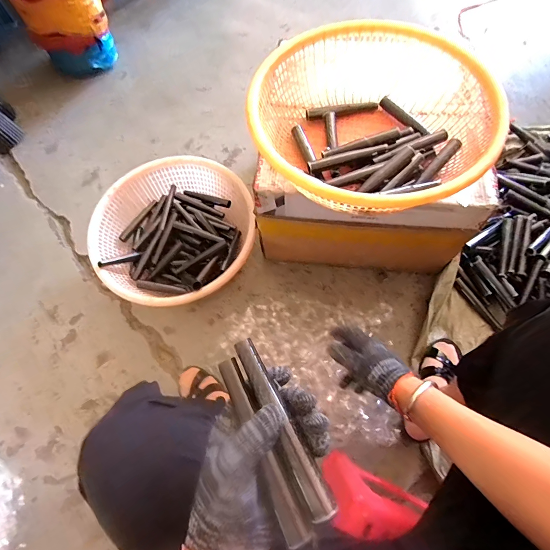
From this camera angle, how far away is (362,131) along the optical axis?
0.66 metres

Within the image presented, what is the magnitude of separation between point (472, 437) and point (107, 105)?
4.156ft

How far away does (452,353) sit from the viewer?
29.28 inches

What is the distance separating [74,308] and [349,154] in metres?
0.78

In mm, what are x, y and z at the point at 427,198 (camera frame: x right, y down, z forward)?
(211, -107, 460)

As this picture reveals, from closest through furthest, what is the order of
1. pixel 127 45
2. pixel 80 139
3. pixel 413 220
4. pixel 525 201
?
pixel 413 220, pixel 525 201, pixel 80 139, pixel 127 45

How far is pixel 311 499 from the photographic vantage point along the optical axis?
10.08 inches

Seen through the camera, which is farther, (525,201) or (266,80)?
(525,201)

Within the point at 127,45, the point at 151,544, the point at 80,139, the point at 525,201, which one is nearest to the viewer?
the point at 151,544

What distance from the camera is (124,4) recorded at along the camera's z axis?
134.5cm

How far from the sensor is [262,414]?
0.860 ft

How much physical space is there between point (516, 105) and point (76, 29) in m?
1.42

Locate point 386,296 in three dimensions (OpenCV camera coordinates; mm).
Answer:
(285, 56, 850)

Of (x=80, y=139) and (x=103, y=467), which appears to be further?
(x=80, y=139)

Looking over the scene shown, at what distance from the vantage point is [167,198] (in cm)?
92.7

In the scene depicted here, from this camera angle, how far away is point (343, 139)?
26.02 inches

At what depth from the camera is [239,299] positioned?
86.0 cm

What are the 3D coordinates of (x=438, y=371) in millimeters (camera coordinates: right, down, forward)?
(352, 208, 715)

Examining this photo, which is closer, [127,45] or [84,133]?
[84,133]

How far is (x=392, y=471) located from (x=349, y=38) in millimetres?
959

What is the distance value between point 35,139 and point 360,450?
1.36m

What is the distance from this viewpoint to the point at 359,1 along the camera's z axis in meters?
1.20

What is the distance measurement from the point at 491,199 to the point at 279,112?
1.393ft
